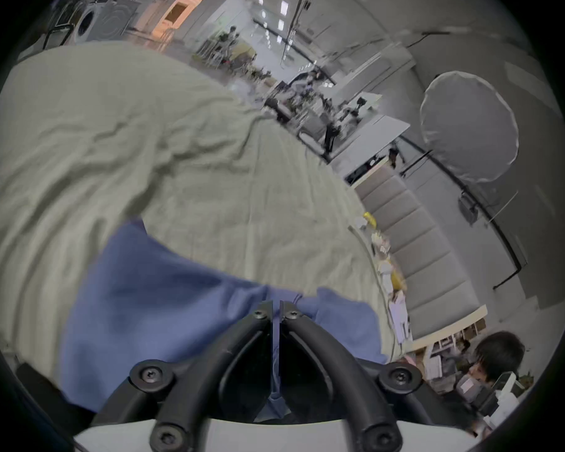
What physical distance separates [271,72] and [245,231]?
721.2 cm

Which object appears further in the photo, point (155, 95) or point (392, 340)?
point (392, 340)

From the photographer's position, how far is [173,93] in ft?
1.060

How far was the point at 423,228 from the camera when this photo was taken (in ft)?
2.475

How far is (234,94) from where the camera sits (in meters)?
0.710

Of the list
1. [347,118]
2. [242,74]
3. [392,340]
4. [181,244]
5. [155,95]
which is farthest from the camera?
[242,74]

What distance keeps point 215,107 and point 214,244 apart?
47.2 cm

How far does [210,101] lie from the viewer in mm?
447

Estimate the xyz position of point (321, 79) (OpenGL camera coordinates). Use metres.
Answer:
(0.931, 3.402, -3.121)

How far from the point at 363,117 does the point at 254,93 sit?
10.176 ft

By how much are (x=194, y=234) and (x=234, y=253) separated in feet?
0.180

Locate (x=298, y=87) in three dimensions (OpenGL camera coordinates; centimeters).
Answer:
(37.0, 301.8, -309.8)

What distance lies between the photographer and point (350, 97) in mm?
4510

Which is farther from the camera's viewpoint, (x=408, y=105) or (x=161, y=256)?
(x=408, y=105)

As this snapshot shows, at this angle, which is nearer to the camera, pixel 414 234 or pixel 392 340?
pixel 392 340

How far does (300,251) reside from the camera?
319 millimetres

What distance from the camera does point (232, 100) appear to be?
61.0 cm

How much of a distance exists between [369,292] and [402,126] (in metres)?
3.034

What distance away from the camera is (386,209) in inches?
38.86

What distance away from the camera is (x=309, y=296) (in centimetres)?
26.5

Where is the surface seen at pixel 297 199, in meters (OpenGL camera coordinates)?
(0.037, 0.068, -0.441)

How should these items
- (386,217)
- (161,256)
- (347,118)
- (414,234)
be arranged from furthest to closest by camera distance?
(347,118), (386,217), (414,234), (161,256)

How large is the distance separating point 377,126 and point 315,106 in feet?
4.988
